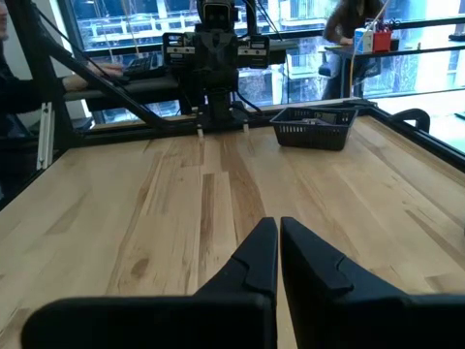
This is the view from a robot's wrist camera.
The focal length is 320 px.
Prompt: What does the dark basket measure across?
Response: ~14.2 centimeters

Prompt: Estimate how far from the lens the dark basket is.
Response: ~61.0 centimeters

